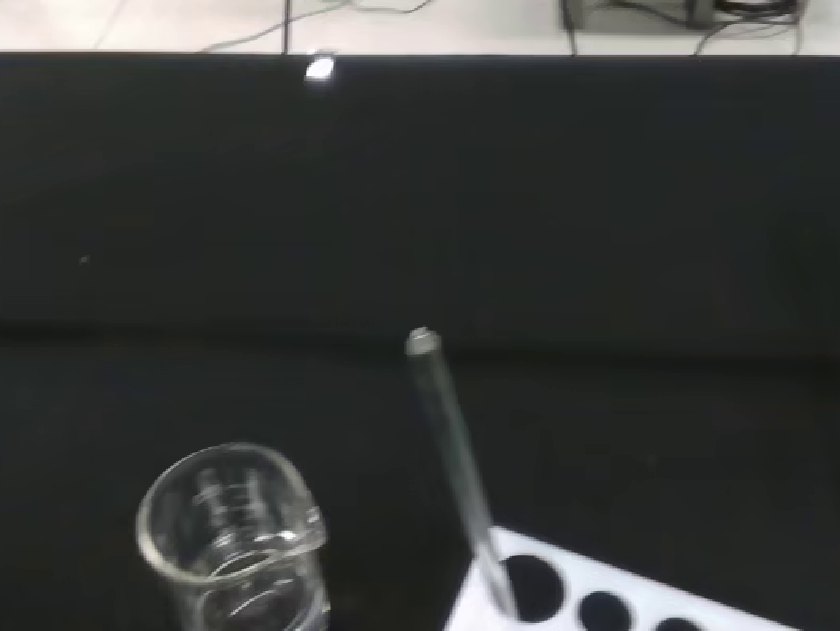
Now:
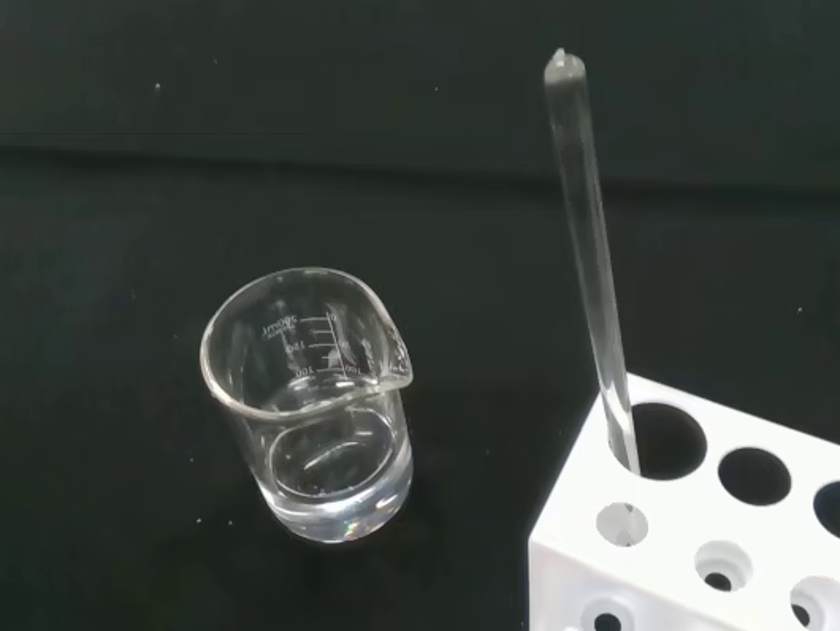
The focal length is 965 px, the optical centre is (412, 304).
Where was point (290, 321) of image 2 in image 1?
[215, 489]
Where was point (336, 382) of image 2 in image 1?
[256, 537]
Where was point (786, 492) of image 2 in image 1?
[632, 628]
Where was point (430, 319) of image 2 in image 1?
[340, 471]
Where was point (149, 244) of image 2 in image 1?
[81, 408]
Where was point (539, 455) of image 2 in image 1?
[438, 595]
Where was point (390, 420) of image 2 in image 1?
[307, 572]
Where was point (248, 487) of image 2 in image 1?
out of view
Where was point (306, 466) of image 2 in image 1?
[232, 619]
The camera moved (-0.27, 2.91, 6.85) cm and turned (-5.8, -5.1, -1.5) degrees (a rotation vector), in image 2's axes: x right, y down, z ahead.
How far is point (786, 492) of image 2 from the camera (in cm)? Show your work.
Match in image 1: (632, 628)
Lens distortion: small
With the camera's turn undone = (632, 628) rotated by (5.8, 5.1, 1.5) degrees = (709, 535)
Shift in x = 709 - 786 = -77 px
Pixels from centre = 709 - 412 = 297 px
Depth = (focal length × move right - pixels from centre × move ahead) / shift = (965 × (-0.27) - 297 × 6.85) / (-77) = (-260.55 - 2034.45) / (-77) = -2295 / (-77) = 29.8 cm
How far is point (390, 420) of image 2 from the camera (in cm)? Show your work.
Match in image 1: (307, 572)
Lens distortion: small
With the camera's turn undone = (307, 572) rotated by (5.8, 5.1, 1.5) degrees = (389, 466)
Shift in y = 466 - 420 = 46 px
Pixels from centre = 466 - 304 = 162 px
Depth = (focal length × move down - pixels from centre × move ahead) / shift = (965 × 2.91 - 162 × 6.85) / 46 = (2808.15 - 1109.7) / 46 = 1698.45 / 46 = 36.9 cm
